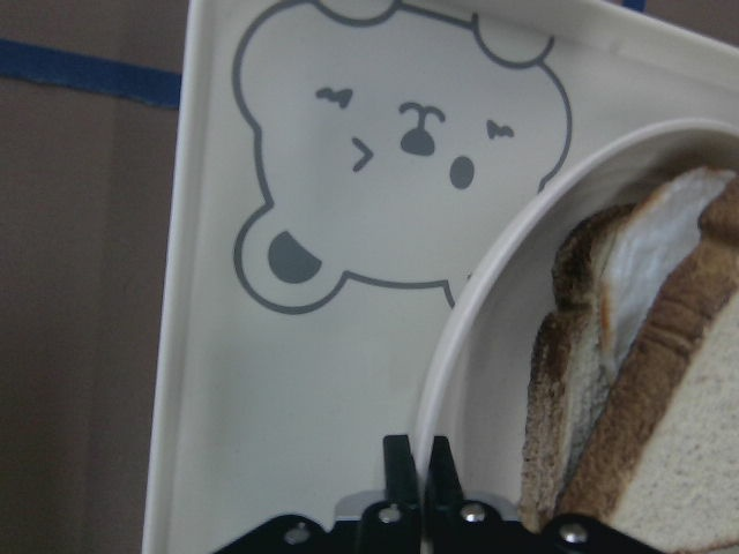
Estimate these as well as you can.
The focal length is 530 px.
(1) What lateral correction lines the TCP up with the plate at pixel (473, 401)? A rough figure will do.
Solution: 2 cm right
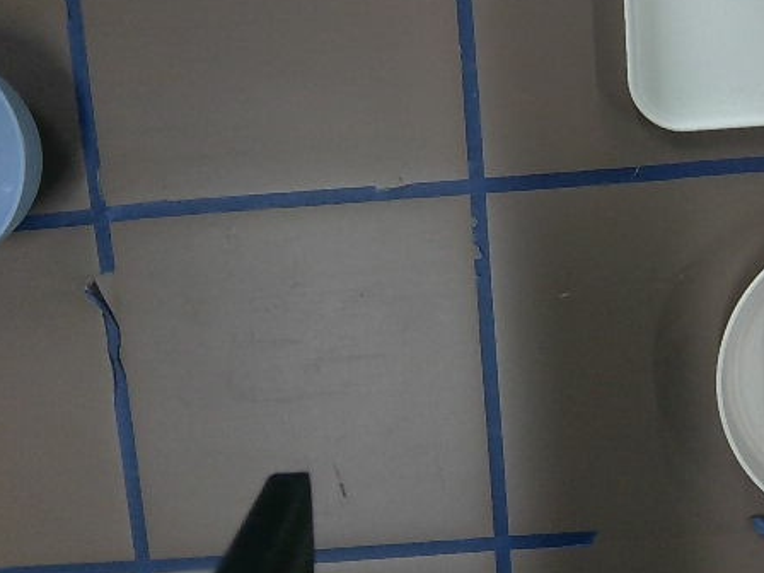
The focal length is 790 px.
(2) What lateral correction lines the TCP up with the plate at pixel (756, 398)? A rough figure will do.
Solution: 16 cm right
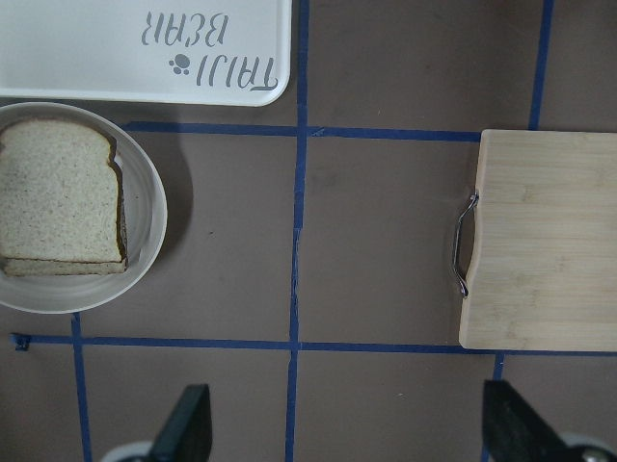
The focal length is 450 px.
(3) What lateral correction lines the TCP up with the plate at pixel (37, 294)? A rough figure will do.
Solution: 31 cm left
